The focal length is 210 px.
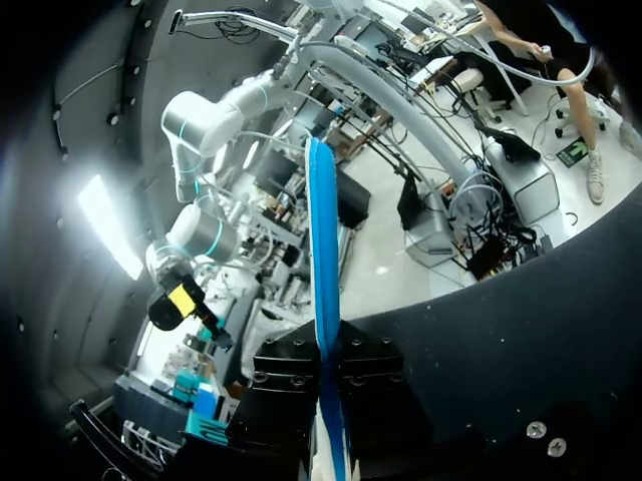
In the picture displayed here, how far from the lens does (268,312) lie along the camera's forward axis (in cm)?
129.7

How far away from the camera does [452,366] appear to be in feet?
0.49

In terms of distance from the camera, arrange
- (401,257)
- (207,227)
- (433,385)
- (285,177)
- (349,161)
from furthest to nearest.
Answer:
(349,161) → (285,177) → (401,257) → (207,227) → (433,385)

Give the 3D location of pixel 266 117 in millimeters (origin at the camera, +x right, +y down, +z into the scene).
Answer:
(-1577, -3365, 4669)

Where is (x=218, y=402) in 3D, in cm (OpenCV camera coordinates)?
(-67.4, 97.5, 92.1)

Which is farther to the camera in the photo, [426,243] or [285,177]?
[285,177]

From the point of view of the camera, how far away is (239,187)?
16.656 feet

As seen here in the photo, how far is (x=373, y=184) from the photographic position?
8.202 ft

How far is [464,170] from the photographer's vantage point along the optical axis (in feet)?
2.34

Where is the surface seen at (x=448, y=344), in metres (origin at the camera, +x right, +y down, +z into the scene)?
(0.120, 0.096, 0.167)

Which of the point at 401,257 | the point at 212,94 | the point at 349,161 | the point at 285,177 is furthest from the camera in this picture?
the point at 349,161

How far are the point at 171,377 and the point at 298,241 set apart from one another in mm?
4263

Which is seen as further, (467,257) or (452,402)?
(467,257)

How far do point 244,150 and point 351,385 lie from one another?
19.651ft

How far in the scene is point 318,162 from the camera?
7.9cm

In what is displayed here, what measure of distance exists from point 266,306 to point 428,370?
1256 millimetres

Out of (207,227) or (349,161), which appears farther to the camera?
(349,161)

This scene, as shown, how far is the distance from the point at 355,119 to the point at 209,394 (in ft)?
14.72

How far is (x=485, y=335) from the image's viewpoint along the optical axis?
0.454 ft

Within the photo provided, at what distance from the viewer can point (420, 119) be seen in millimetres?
621

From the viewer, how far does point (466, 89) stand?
1.17m

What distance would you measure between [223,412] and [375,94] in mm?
1783

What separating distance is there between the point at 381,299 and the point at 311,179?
1401mm
